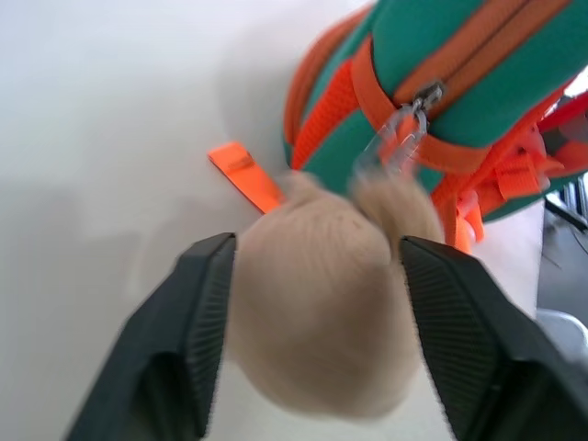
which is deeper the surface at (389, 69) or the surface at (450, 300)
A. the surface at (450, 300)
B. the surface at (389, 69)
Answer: B
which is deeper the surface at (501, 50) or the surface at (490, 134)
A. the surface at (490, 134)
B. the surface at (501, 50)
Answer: A
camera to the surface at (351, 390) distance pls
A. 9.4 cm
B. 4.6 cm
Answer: A
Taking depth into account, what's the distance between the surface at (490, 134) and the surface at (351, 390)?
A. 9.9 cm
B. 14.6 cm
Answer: A
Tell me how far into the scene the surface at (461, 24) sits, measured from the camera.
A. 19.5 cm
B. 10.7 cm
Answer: B
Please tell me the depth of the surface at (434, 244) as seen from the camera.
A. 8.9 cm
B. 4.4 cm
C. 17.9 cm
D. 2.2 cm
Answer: A
